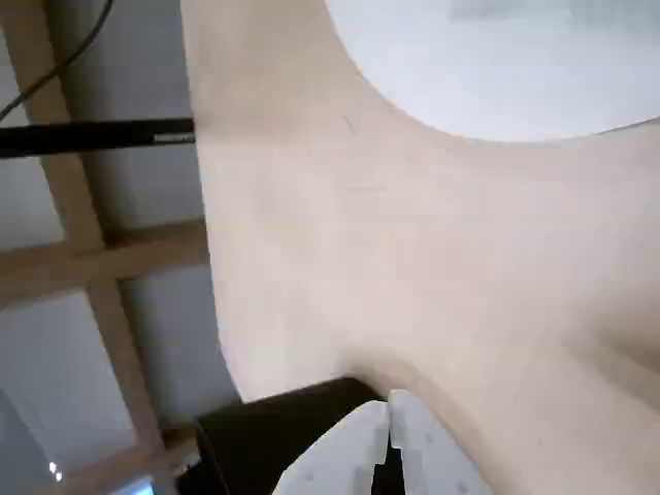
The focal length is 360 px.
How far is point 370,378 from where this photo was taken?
0.629 ft

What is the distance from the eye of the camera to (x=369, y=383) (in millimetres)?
194
